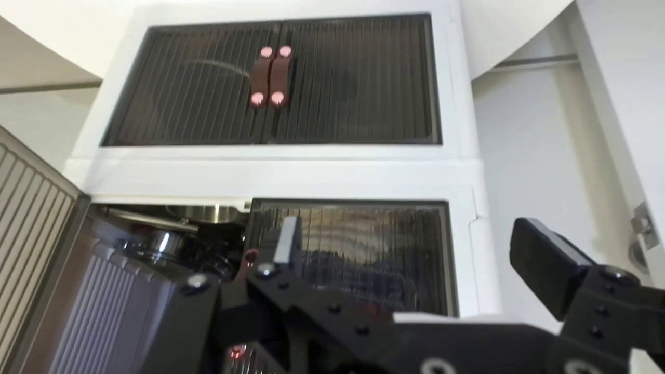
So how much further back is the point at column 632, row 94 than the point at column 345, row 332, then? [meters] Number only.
0.450
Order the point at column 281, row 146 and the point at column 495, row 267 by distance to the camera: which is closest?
point at column 495, row 267
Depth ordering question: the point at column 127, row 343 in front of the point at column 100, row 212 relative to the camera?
No
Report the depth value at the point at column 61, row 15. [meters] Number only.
0.595
